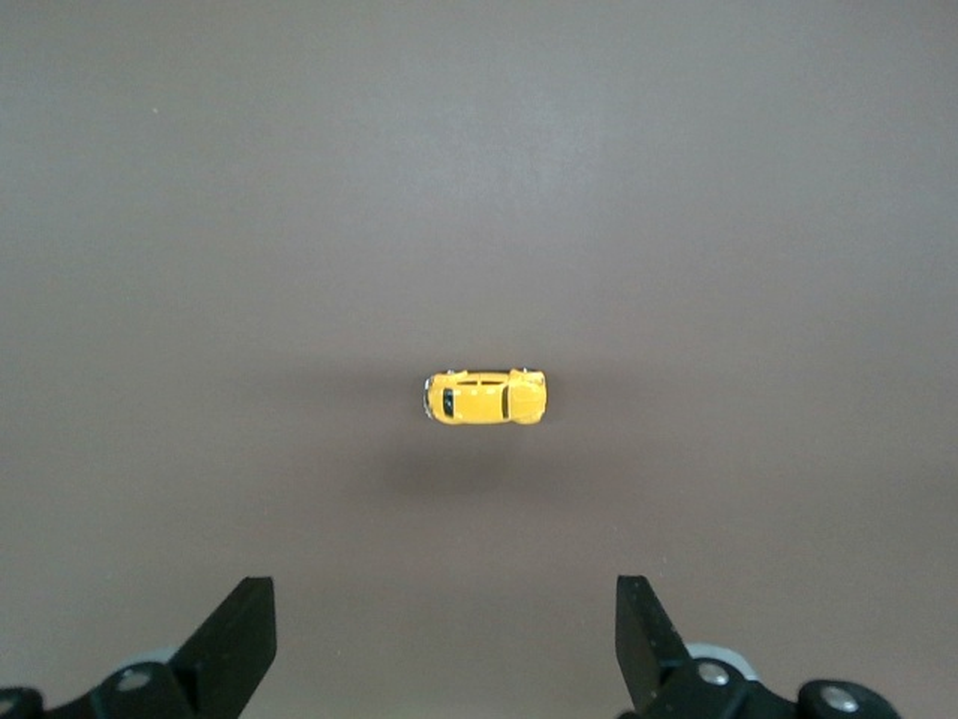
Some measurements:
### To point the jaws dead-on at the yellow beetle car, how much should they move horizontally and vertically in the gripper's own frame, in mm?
Correction is 15 mm to the right and 7 mm up.

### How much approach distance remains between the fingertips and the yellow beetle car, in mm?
The yellow beetle car is 339 mm ahead.

